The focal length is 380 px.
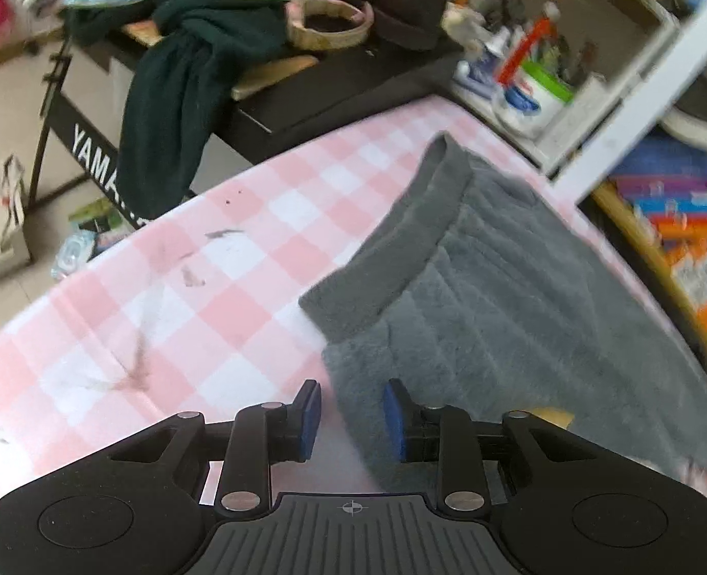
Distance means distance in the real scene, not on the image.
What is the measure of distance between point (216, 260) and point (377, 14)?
0.32 meters

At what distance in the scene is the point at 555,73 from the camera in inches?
18.58

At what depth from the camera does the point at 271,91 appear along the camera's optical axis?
0.26 metres

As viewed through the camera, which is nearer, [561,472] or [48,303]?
[561,472]

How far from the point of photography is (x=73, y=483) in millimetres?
52

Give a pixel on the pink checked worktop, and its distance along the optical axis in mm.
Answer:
(190, 302), 164 mm

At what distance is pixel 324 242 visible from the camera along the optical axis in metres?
0.22

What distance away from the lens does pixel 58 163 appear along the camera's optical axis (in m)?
0.94

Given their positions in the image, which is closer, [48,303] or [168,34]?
[48,303]

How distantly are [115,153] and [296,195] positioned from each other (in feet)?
2.07

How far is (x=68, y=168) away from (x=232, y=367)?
1275mm

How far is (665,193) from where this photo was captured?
0.40 m

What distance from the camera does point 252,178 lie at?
0.724ft

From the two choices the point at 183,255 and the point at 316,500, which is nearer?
the point at 316,500

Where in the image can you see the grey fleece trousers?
(517, 302)

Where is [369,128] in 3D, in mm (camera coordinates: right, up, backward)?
(14, 137, -309)

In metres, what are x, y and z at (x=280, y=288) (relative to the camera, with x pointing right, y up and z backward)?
(-0.037, 0.000, -0.189)

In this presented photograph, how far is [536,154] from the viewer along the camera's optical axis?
48.6cm

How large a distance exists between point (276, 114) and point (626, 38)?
24.73 inches
